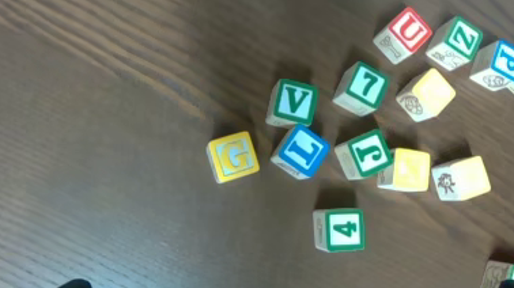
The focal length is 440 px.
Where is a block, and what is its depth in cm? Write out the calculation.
Pixel: (230, 151)
Endpoints: (209, 164), (254, 150)
Size in the image = sqrt((254 - 209)**2 + (164 - 150)**2) = 47 px
True size ~ 3.2 cm
Depth = focal length * true size / size in the image = 440 * 3.2 / 47 = 30.0 cm
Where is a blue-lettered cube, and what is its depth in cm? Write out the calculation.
Pixel: (303, 148)
Endpoints: (288, 171), (315, 134)
Size in the image = sqrt((315 - 288)**2 + (171 - 134)**2) = 46 px
True size ~ 3.4 cm
Depth = focal length * true size / size in the image = 440 * 3.4 / 46 = 32.5 cm
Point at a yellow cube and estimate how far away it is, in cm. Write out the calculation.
Pixel: (403, 177)
Endpoints: (385, 168), (429, 171)
Size in the image = sqrt((429 - 385)**2 + (171 - 168)**2) = 44 px
True size ~ 3.5 cm
Depth = focal length * true size / size in the image = 440 * 3.5 / 44 = 35.0 cm
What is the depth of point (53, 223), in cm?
30.9
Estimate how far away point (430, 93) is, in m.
0.357
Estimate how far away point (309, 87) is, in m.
0.333
